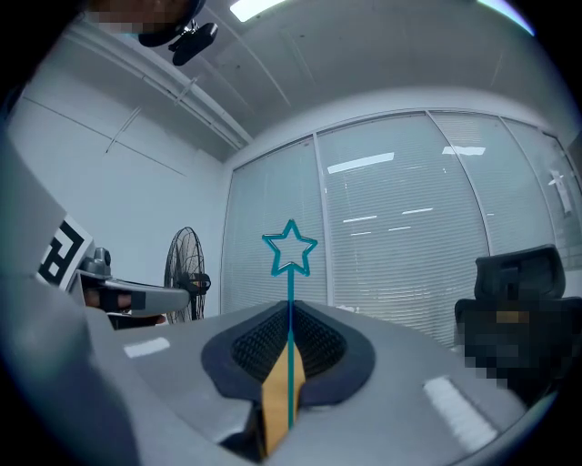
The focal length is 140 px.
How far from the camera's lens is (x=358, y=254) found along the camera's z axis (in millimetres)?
801

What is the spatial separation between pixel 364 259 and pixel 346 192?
1.580ft

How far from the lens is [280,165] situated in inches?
50.86

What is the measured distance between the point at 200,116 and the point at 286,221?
5.343 feet

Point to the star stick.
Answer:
(291, 304)

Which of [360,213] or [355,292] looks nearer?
[355,292]

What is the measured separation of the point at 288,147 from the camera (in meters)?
1.31

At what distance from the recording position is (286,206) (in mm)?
1139

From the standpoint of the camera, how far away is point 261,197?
1301mm

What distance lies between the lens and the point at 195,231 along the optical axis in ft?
4.50

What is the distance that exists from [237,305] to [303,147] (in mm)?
1622

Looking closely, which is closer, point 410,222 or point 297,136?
point 410,222

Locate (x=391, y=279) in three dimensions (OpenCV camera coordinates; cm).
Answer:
(58.7, 27.5, 67.7)

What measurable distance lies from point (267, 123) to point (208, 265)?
199.1cm

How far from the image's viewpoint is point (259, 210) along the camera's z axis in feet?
4.17

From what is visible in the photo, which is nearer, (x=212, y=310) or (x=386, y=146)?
(x=386, y=146)

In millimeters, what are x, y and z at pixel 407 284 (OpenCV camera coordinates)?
(674, 297, 626)

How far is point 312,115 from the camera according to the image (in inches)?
49.93
